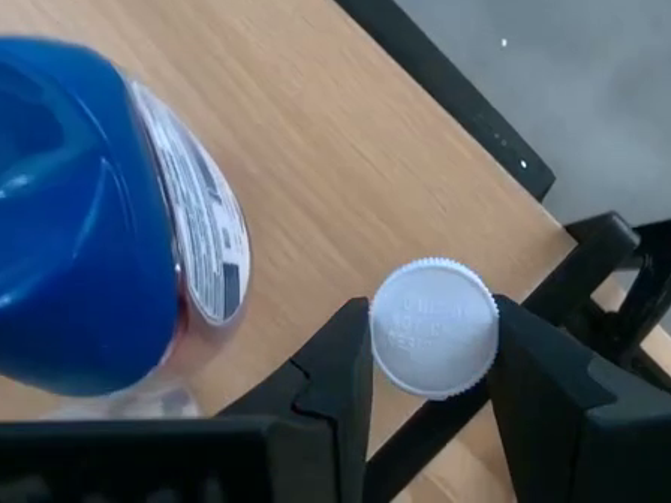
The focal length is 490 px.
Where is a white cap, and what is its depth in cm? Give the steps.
Location: (436, 328)
Opposite edges: (434, 258), (434, 398)
Apparent size = 398 - 258 = 140 px
True size ≈ 2.7 cm
Distance = focal length × true size / apparent size = 490 × 2.7 / 140 = 9.4 cm
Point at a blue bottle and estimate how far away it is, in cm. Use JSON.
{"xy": [45, 220], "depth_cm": 6.9}
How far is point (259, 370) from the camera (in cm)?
15.6
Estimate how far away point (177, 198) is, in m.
0.09
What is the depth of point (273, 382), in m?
0.07
